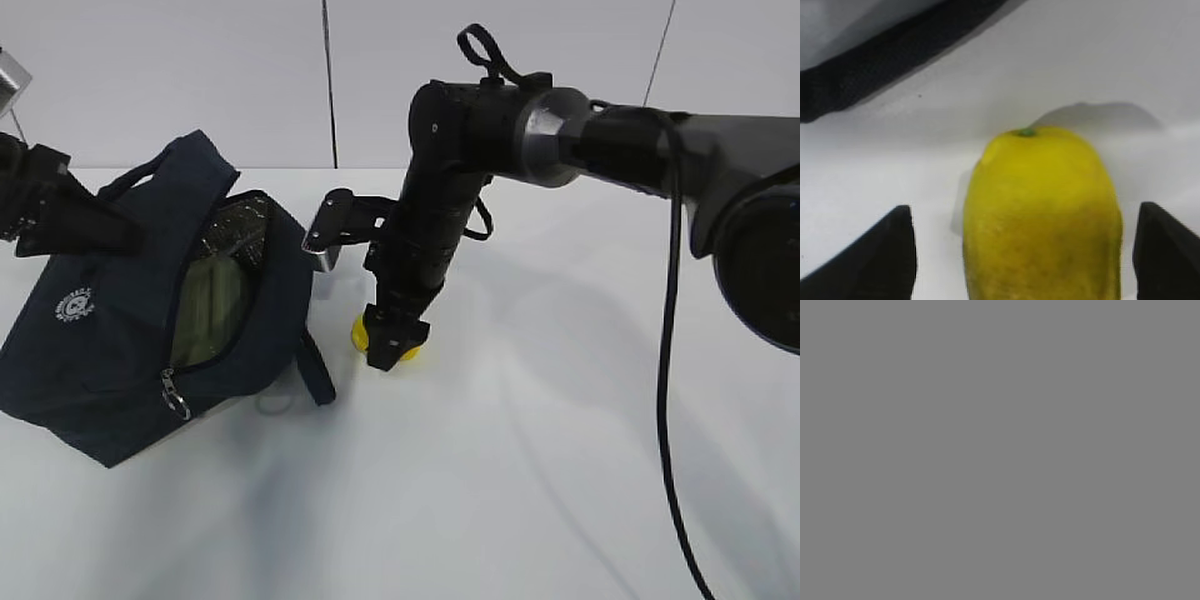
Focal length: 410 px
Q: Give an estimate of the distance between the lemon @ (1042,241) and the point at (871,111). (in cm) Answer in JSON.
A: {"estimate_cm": 7.9}
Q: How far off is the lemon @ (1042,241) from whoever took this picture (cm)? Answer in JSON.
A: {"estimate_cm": 11.3}
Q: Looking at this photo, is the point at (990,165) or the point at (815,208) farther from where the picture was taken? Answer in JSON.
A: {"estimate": "point at (815,208)"}
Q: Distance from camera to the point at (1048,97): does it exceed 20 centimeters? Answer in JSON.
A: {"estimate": false}
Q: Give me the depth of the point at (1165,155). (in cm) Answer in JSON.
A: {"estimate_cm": 14.7}
